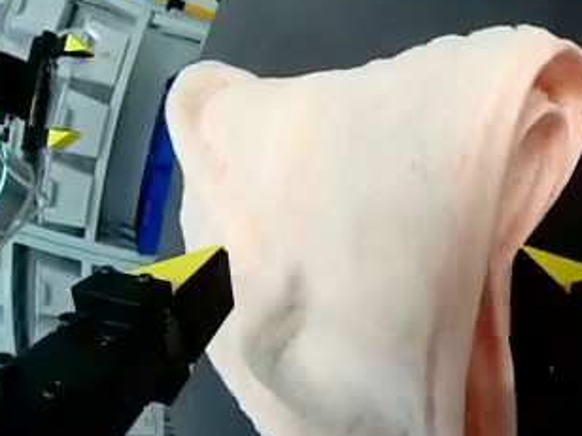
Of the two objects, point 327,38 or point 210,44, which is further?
point 210,44

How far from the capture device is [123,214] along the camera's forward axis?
2.231m

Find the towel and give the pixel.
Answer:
[369,221]

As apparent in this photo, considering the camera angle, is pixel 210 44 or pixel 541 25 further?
pixel 210 44

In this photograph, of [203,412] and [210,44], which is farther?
[210,44]

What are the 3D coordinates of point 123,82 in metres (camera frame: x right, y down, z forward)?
(-0.790, -0.563, 1.640)

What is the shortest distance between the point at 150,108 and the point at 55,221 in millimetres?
867

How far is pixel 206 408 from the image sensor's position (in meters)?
0.363

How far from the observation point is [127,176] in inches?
85.57

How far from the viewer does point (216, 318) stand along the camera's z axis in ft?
0.356

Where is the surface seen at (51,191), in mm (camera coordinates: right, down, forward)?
(-1130, -45, 1634)

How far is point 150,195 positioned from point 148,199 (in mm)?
22

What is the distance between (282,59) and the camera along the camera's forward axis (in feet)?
0.963

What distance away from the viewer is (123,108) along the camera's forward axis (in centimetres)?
209.7

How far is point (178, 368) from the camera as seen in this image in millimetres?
87

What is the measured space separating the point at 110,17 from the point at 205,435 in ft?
6.182

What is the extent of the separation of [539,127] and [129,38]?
187.8cm

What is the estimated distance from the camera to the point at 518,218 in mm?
87
